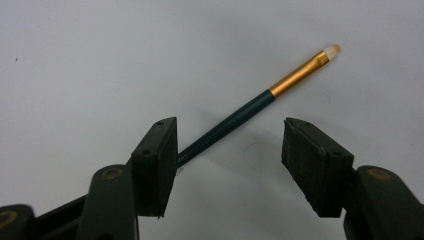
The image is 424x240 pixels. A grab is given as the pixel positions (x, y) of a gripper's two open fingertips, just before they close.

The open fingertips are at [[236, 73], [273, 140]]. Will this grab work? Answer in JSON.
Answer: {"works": true}

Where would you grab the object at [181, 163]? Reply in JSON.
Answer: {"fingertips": [[237, 83], [271, 129]]}

